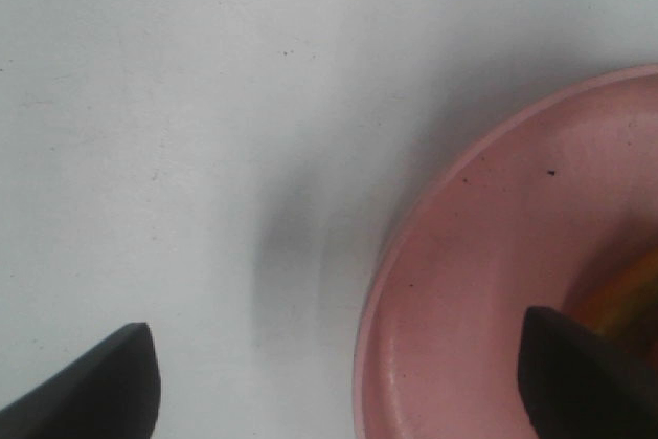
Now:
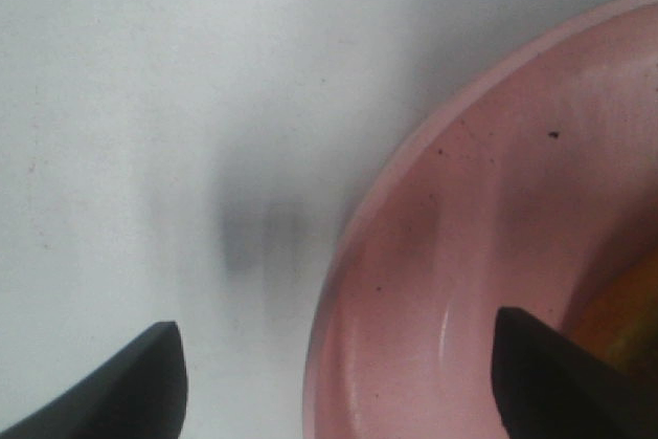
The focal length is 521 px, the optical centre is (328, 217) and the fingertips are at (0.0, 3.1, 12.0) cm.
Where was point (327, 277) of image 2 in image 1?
[372, 274]
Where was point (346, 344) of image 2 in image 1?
[384, 330]
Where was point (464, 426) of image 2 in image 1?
[473, 407]
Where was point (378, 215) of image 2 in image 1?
[413, 226]
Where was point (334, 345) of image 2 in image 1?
[375, 331]
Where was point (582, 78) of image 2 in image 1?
[571, 132]
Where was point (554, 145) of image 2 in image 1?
[552, 180]
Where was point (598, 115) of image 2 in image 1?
[585, 159]
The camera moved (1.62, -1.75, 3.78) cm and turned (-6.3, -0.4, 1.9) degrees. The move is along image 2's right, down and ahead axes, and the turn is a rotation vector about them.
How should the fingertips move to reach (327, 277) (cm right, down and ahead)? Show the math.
In image 1: (372, 274)
Lens distortion: small
Without the rotation = (372, 274) rotated by (6.3, 0.4, -1.9) degrees = (376, 215)
Disparity in y = 215 - 277 = -62 px
Pixels from centre = 215 - 217 = -2 px
Depth = (focal length * move down - pixels from centre * move ahead) / disparity = (521 * (-1.75) - (-2) * 3.78) / (-62) = (-911.75 - (-7.56)) / (-62) = -904.19 / (-62) = 14.6 cm
Right of the camera = (x - centre x) * depth / focal length = (327 - 328) * 14.6 / 521 = 0.0 cm
Down from the camera = (y - centre y) * depth / focal length = (277 - 217) * 14.6 / 521 = 1.7 cm
Offset = (right, down, depth) - fingertips = (0.0, 1.7, 14.6) - (0.0, 3.1, 12.0) = (0.0, -1.4, 2.6) cm
If I closed now, would that point be between the fingertips? no
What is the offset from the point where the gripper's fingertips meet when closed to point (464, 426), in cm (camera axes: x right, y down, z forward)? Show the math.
In image 1: (473, 407)
Lens distortion: small
Without the rotation = (473, 407) rotated by (6.3, 0.4, -1.9) degrees = (477, 340)
Disparity in y = 340 - 426 = -86 px
Pixels from centre = 340 - 217 = 123 px
Depth = (focal length * move down - pixels from centre * move ahead) / disparity = (521 * (-1.75) - 123 * 3.78) / (-86) = (-911.75 - 464.94) / (-86) = -1376.69 / (-86) = 16.0 cm
Right of the camera = (x - centre x) * depth / focal length = (464 - 328) * 16.0 / 521 = 4.2 cm
Down from the camera = (y - centre y) * depth / focal length = (426 - 217) * 16.0 / 521 = 6.4 cm
Offset = (right, down, depth) - fingertips = (4.2, 6.4, 16.0) - (0.0, 3.1, 12.0) = (4.2, 3.3, 4.0) cm
If I closed now, would that point be between the fingertips? no
